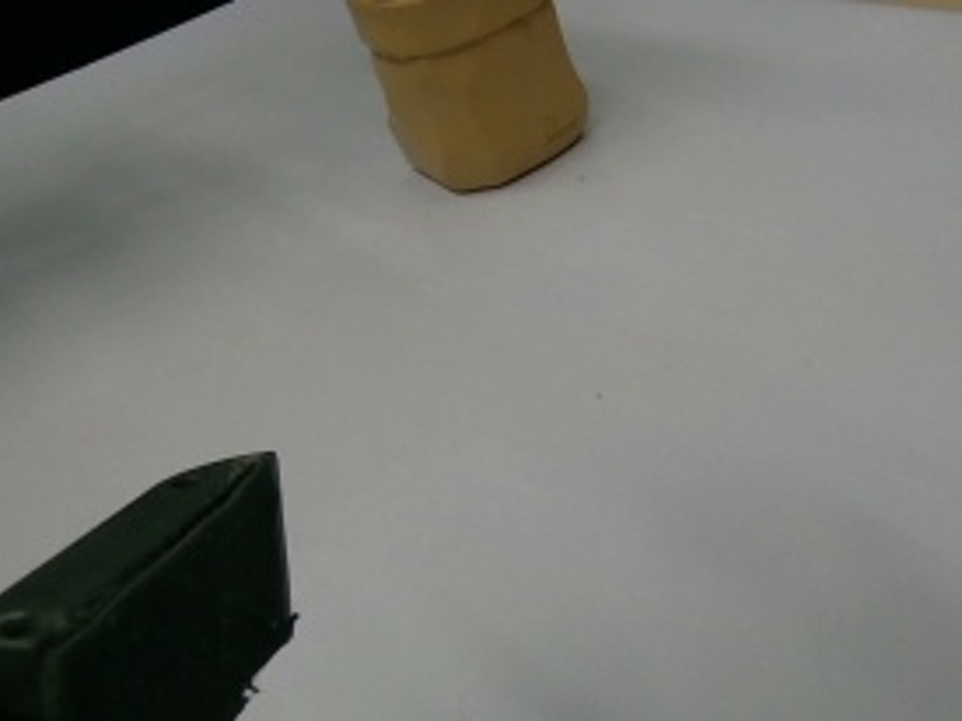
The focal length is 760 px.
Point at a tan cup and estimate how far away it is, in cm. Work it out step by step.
Pixel: (474, 82)
Edge pixels: (390, 105), (564, 42)
Span in pixels = sqrt((564 - 390)^2 + (105 - 42)^2) = 185 px
Actual span: about 7.4 cm
Distance from the camera = focal length * actual span / span in pixels = 760 * 7.4 / 185 = 30.4 cm
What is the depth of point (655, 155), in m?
0.313
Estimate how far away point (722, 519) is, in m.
0.186
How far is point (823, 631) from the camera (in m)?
0.162
